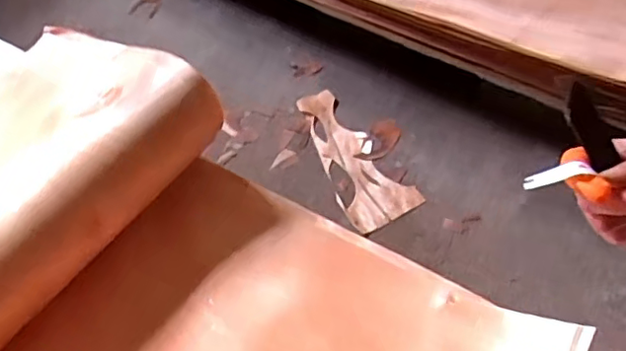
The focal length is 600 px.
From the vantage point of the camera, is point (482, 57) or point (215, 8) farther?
point (215, 8)

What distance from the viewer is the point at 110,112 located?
0.70 metres

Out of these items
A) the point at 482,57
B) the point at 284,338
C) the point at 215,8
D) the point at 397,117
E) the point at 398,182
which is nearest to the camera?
the point at 284,338

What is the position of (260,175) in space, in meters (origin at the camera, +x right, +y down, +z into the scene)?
(-0.157, -0.001, 1.774)

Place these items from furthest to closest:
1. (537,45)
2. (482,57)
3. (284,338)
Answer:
(482,57) > (537,45) > (284,338)

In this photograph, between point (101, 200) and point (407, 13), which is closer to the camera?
point (101, 200)

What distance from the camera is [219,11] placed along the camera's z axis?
2444 mm

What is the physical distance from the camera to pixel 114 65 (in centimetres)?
78.5

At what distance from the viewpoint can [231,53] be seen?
208.7 centimetres

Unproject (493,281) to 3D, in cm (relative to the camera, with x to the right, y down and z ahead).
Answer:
(46.1, 27.2, 152.9)

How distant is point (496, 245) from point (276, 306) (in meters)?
1.02

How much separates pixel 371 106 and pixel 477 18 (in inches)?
21.58

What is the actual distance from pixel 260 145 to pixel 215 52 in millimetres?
448

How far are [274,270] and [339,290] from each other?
0.08 m

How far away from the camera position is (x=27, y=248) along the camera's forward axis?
621 millimetres

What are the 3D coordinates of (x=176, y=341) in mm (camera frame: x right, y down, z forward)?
(-149, 181, 650)

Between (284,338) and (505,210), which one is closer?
(284,338)

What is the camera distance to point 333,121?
1.86 m

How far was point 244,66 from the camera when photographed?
207.5cm

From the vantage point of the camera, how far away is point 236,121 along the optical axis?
1.88m

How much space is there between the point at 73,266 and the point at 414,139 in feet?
4.23

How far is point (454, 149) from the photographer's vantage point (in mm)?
1744

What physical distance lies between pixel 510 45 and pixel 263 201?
2.941ft
